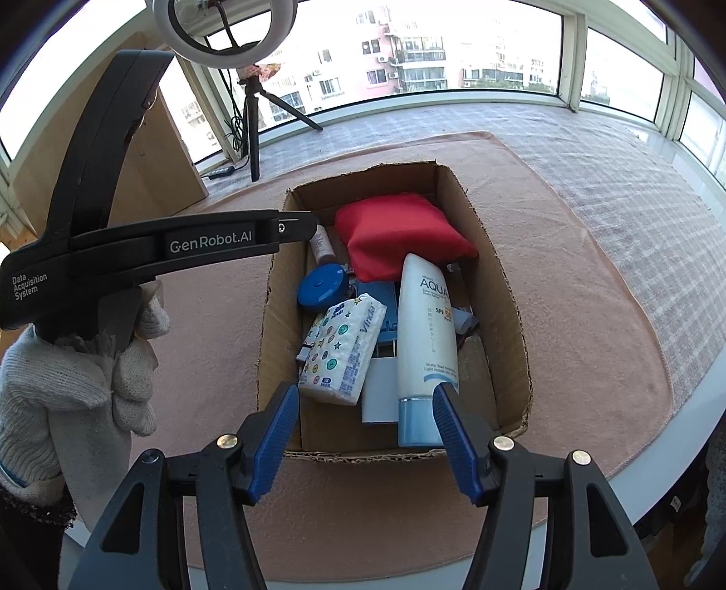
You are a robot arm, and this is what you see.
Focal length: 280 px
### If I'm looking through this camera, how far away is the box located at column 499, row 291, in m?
It's roughly 0.185m from the lens.

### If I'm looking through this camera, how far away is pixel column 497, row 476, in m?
It's roughly 0.061m from the lens.

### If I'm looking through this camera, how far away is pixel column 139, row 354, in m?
It's roughly 0.098m from the lens.

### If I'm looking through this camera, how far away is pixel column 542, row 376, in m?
It's roughly 0.199m from the lens.

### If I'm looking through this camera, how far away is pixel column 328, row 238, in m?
It's roughly 0.308m from the lens.

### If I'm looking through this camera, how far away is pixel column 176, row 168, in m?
It's roughly 0.386m from the lens.

